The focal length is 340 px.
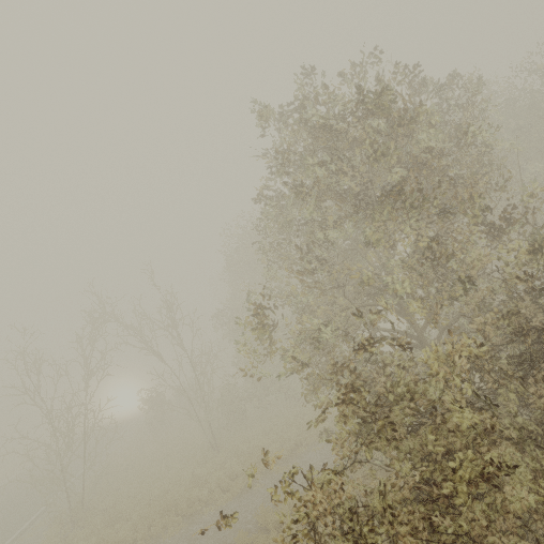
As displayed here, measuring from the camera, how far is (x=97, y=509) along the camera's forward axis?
54.2 ft

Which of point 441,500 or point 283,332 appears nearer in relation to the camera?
point 441,500

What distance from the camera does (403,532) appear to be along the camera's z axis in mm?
4228

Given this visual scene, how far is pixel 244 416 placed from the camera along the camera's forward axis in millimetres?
23698

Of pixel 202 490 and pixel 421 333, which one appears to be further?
pixel 202 490

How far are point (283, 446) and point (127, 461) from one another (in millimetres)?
11425

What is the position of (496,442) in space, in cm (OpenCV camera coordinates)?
(361, 274, 522)

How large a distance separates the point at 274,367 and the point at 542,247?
64.3 feet

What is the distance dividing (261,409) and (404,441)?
2093 cm

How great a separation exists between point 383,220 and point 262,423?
18.5 metres

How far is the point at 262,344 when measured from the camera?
9.80m

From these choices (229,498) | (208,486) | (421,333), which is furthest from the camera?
(208,486)

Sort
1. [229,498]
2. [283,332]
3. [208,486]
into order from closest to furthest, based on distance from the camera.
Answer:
[229,498] < [208,486] < [283,332]

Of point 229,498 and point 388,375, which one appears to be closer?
point 388,375

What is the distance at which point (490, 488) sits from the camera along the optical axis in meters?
4.91

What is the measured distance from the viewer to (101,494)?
18.4 metres

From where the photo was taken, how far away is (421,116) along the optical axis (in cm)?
690

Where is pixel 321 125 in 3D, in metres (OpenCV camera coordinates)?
(1.12, -3.21, 7.43)

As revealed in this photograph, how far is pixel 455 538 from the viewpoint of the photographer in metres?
4.81

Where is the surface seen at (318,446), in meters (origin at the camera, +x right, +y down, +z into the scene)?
(2.35, 8.50, 16.66)

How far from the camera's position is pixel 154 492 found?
1700cm

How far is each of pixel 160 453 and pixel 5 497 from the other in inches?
398
